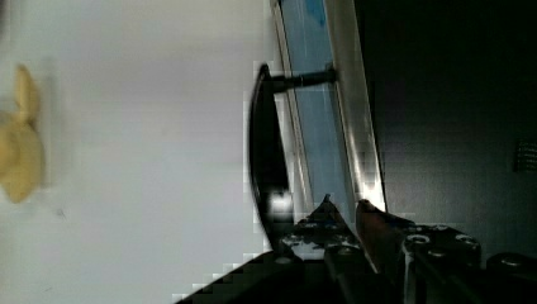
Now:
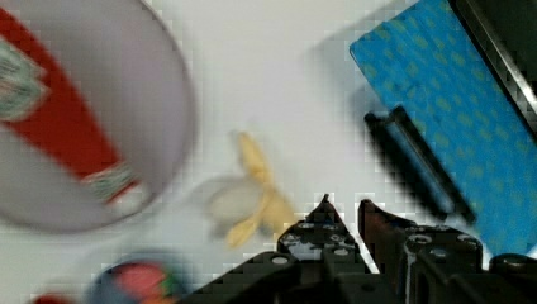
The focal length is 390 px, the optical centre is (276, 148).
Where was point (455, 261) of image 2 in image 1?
on the gripper
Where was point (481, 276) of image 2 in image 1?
on the gripper
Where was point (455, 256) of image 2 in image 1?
on the gripper
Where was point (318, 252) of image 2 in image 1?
on the gripper
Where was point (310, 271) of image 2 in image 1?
on the gripper
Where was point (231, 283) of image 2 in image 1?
on the gripper
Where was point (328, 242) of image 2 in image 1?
on the gripper
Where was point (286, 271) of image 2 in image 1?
on the gripper
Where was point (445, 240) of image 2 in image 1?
on the gripper
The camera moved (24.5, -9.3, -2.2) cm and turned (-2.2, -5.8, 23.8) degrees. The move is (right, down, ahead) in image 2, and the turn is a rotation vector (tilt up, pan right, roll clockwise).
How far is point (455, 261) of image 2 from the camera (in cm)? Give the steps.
Same point in image 1: it moves with the camera, so can't triangulate
Depth ~ 10.7 cm
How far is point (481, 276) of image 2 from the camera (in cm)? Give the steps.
Same point in image 1: it moves with the camera, so can't triangulate
Depth ~ 8.9 cm
